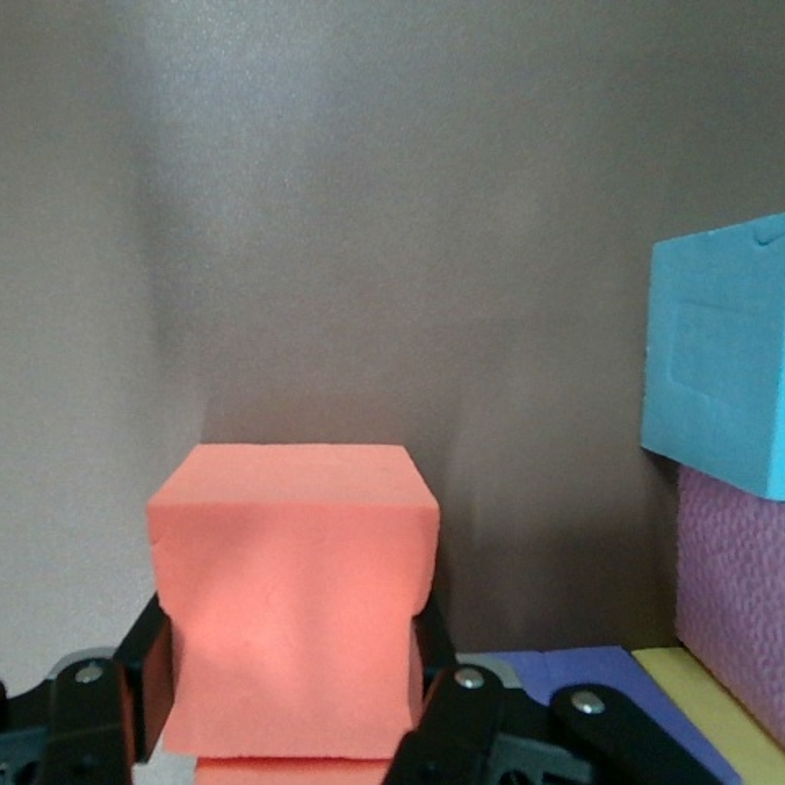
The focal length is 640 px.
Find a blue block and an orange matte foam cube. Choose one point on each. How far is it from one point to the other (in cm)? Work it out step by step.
Blue block: pixel (749, 334), depth ≈ 14.2 cm
Orange matte foam cube: pixel (295, 548), depth ≈ 13.2 cm
Gap in the image plane ≈ 11.2 cm
Depth gap = 14.2 - 13.2 = 1.0 cm
Total distance = √(gap in the image plane² + depth gap²) = √(11.2² + 1.0²) = 11.2 cm
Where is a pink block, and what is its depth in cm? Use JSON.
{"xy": [764, 614], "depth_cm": 15.5}
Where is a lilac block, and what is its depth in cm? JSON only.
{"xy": [547, 671], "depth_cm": 19.2}
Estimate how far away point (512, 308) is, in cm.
18.6
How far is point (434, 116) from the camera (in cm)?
17.9
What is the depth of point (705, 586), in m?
0.181
